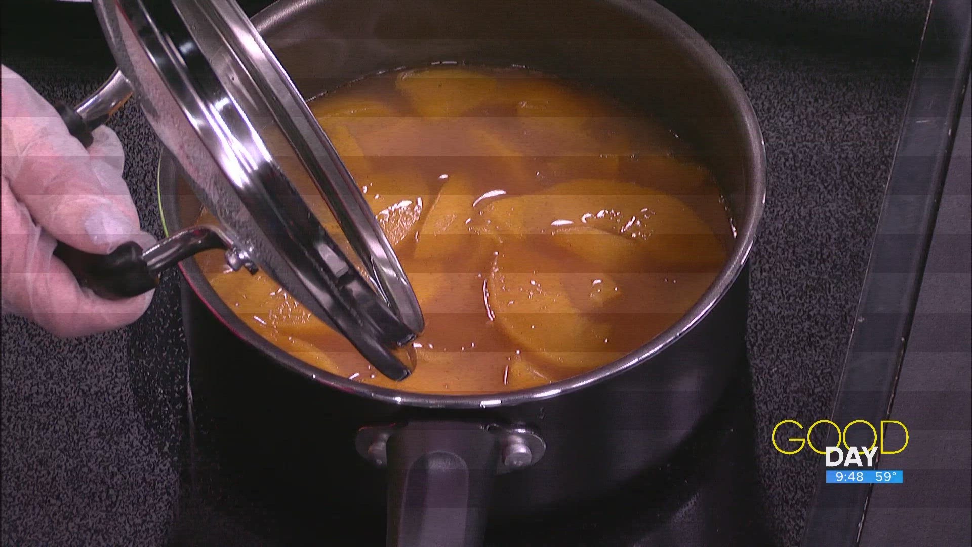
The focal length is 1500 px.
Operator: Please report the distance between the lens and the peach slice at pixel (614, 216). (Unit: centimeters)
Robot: 45.1cm.
